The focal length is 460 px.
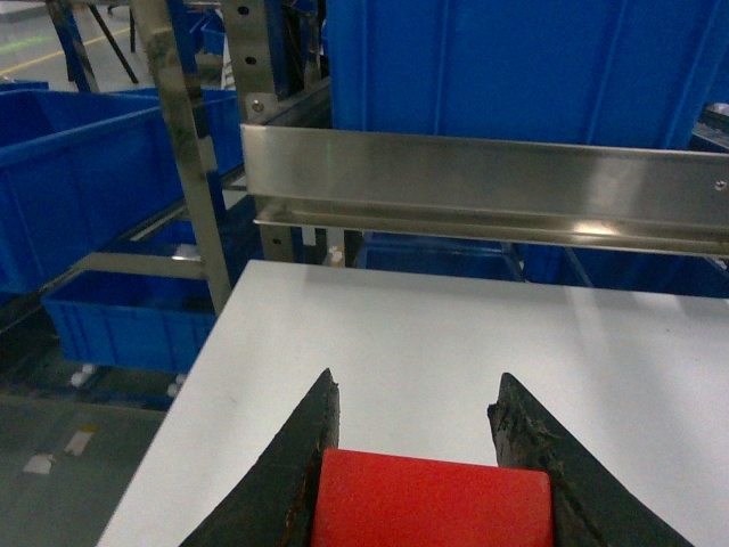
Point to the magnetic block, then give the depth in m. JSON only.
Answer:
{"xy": [432, 499], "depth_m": 0.065}

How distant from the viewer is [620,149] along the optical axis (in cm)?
39.1

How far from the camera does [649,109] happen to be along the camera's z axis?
385 millimetres

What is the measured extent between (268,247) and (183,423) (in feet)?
1.13

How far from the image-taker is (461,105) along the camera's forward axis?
40.1 cm

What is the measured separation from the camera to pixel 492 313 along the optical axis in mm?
496

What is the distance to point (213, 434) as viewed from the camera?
380mm

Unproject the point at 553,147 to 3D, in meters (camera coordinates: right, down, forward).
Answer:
(0.155, -0.119, 0.395)

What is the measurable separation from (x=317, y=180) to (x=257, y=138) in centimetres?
6.7

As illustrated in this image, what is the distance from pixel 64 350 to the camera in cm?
101.7

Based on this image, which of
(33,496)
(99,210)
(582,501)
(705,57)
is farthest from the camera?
(33,496)

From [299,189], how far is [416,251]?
645mm

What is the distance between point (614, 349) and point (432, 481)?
456mm

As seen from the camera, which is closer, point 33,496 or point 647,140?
point 647,140

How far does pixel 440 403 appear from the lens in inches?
16.04

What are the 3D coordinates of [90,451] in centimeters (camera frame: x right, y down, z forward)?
(-72.5, 42.7, 114.6)

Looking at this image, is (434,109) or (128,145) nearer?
(434,109)

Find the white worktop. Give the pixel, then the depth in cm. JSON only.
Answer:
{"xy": [456, 331], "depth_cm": 47.6}

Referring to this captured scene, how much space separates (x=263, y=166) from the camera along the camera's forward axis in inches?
17.42
